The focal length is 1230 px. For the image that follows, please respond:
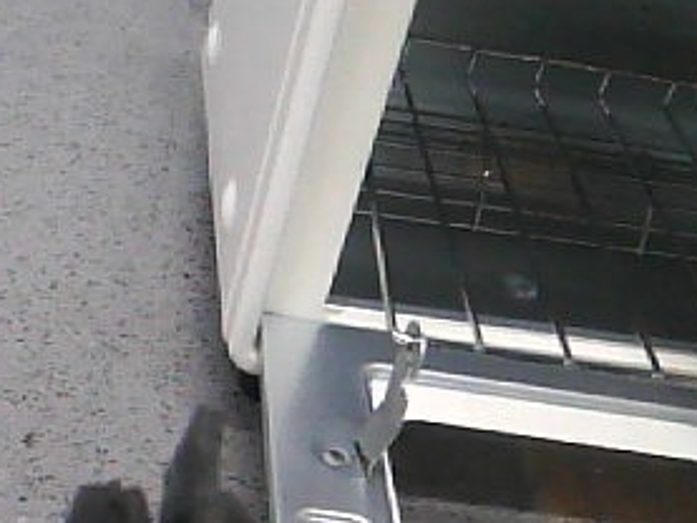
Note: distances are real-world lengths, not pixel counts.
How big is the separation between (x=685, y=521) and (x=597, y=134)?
0.190 m

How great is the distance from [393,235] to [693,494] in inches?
4.83

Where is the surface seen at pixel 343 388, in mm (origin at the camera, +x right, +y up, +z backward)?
(-1, -34, -337)

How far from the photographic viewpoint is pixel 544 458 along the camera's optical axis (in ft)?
1.306

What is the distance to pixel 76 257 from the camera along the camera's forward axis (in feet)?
1.409

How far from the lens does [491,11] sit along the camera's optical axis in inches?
21.76

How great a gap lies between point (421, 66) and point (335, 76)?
223mm

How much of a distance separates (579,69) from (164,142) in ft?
0.610

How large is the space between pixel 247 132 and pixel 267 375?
0.255 ft

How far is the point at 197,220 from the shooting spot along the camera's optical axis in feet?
1.545

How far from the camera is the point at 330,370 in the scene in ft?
1.121

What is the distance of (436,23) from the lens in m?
0.550

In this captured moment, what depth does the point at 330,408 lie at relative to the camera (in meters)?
0.329

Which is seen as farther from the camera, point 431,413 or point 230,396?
point 230,396

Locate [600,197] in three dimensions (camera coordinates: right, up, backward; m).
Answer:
(0.094, 0.024, -0.488)

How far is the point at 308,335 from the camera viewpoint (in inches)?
13.90

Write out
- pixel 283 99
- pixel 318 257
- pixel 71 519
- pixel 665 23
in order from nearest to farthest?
pixel 71 519 < pixel 283 99 < pixel 318 257 < pixel 665 23

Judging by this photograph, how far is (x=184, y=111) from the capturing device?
1.791 ft

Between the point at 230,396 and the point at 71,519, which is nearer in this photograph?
the point at 71,519

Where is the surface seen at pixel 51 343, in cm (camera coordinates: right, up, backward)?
(-9.5, -2.6, -38.6)

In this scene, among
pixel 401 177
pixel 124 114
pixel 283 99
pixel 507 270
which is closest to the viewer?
pixel 283 99

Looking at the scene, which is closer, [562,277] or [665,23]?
[562,277]

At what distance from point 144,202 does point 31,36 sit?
0.499 ft
